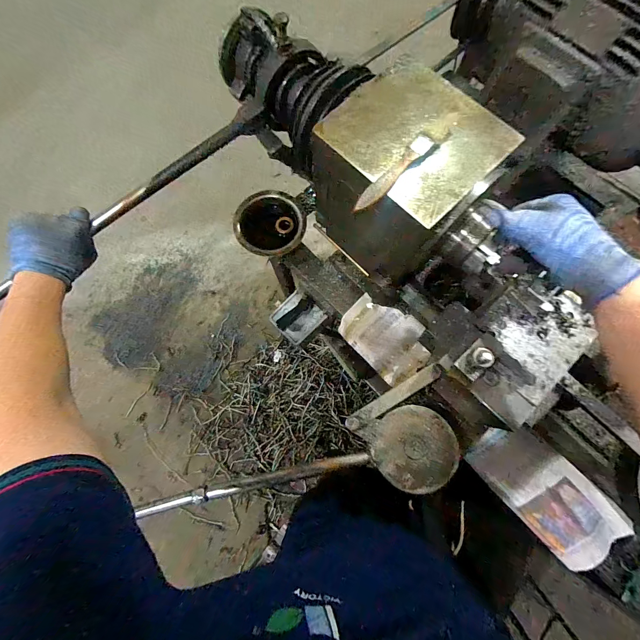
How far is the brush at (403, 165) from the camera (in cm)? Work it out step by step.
Opposite edges: (353, 211), (452, 125)
Actual size parallel to the image plane ≈ 13.5 cm
Size in the image = √((452 − 353)² + (211 − 125)²) = 131 px
Focal length ≈ 310 px
Depth = focal length × actual size / size in the image = 310 × 13.5 / 131 = 31.9 cm
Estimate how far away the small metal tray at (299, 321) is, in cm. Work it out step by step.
Opposite edges: (280, 333), (313, 301)
Actual size parallel to the image plane ≈ 9.5 cm
Size in the image = √((313 − 280)² + (333 − 301)²) = 46 px
Depth = focal length × actual size / size in the image = 310 × 9.5 / 46 = 64.0 cm
